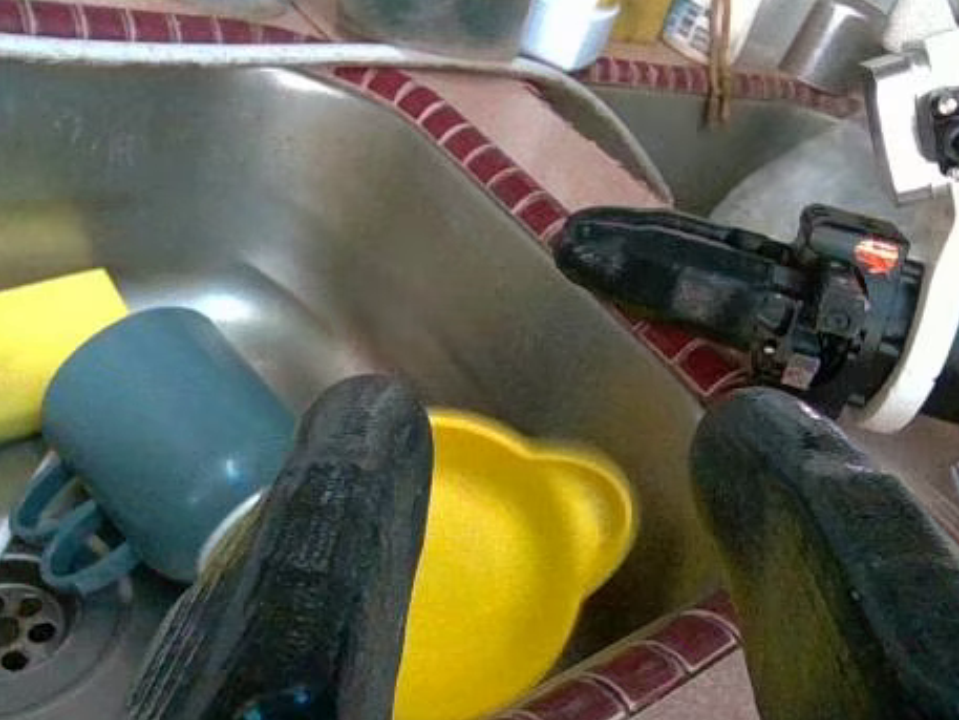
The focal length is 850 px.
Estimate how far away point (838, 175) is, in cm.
64.8
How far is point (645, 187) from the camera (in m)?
0.401
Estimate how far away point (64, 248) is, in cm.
38.5
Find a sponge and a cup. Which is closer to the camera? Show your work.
Sponge: pixel (7, 341), depth: about 35.9 cm
Cup: pixel (162, 420), depth: about 31.9 cm
Comparison: 31.9 < 35.9
Answer: cup
